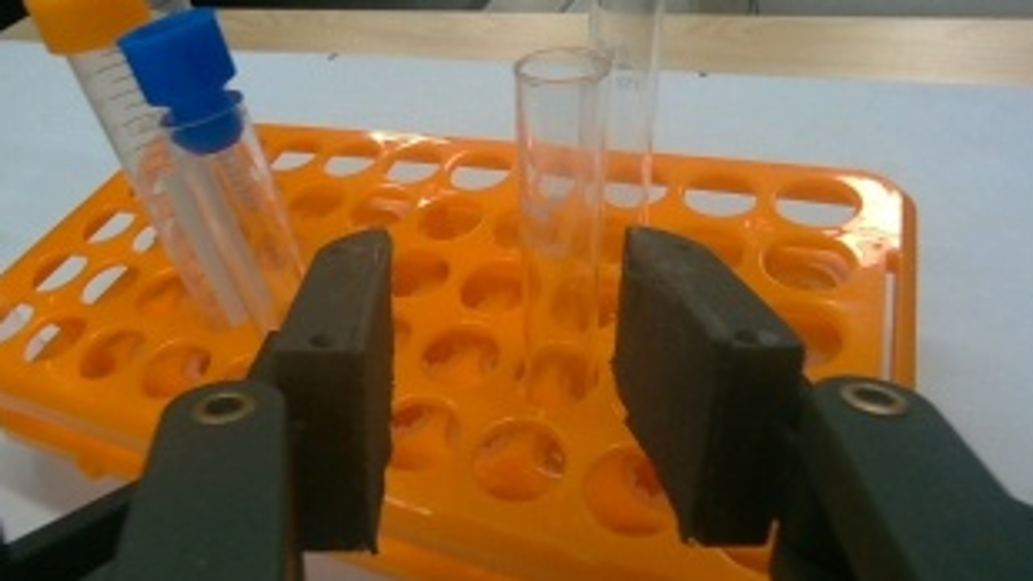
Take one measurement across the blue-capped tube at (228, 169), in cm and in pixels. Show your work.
Actual span ≈ 1.5 cm
Edge pixels: (185, 185), (267, 155)
Span in pixels = √((267 - 185)² + (185 - 155)²) = 87 px
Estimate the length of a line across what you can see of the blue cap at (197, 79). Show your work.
Actual span ≈ 1.4 cm
Edge pixels: (151, 103), (232, 62)
Span in pixels = √((232 - 151)² + (103 - 62)²) = 91 px
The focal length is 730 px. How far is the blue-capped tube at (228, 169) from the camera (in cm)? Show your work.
Depth = focal length × actual span / span in pixels = 730 × 1.5 / 87 = 12.6 cm
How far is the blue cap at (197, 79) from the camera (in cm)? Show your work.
Depth = focal length × actual span / span in pixels = 730 × 1.4 / 91 = 11.2 cm
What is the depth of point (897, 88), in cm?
28.9
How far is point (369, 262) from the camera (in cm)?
9.6
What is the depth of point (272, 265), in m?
0.14
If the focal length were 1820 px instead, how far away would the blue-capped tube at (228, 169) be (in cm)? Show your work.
Depth = focal length × actual span / span in pixels = 1820 × 1.5 / 87 = 31.4 cm
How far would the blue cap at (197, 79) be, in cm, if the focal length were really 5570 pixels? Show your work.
Depth = focal length × actual span / span in pixels = 5570 × 1.4 / 91 = 85.7 cm
